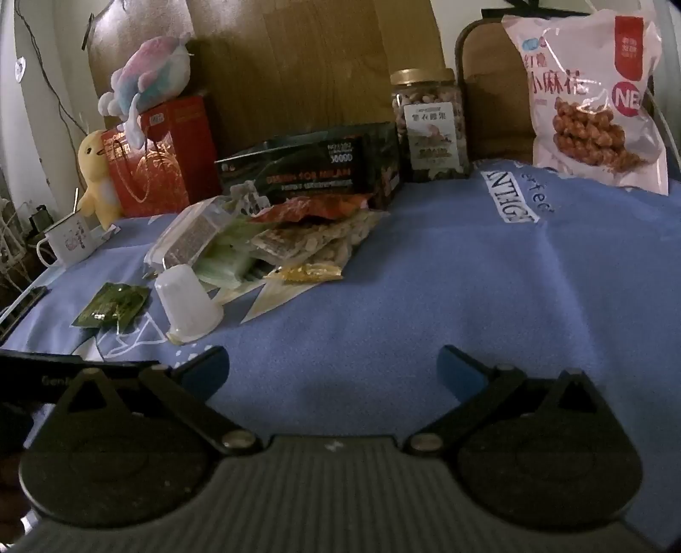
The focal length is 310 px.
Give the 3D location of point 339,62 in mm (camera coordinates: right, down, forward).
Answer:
(13, -331, 421)

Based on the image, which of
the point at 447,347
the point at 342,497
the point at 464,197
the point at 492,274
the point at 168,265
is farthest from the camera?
the point at 464,197

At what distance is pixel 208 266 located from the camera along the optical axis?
0.835 feet

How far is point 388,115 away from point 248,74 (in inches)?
9.99

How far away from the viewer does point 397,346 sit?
0.548 ft

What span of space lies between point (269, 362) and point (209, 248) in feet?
0.45

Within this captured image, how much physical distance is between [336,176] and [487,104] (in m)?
0.29

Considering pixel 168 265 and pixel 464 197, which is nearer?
pixel 168 265

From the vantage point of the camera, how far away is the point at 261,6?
0.38 metres

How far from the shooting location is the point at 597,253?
0.584ft

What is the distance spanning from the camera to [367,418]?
0.440ft

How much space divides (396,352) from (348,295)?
0.06 m

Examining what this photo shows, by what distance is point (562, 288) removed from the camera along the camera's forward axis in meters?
0.17

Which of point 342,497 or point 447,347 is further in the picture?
point 447,347

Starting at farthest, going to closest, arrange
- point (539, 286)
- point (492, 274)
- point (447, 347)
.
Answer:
point (492, 274) → point (539, 286) → point (447, 347)

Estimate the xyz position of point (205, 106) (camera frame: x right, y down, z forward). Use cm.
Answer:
(-24.0, -31.8, 51.3)

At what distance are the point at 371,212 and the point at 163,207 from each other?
426 millimetres

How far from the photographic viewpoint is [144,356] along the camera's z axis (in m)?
0.20

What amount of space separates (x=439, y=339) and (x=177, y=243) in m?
0.21

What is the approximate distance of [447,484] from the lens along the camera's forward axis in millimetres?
41

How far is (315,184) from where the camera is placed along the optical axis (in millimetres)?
317

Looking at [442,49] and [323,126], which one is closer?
[442,49]

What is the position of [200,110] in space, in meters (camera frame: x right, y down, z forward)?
(-0.234, -0.290, 0.479)
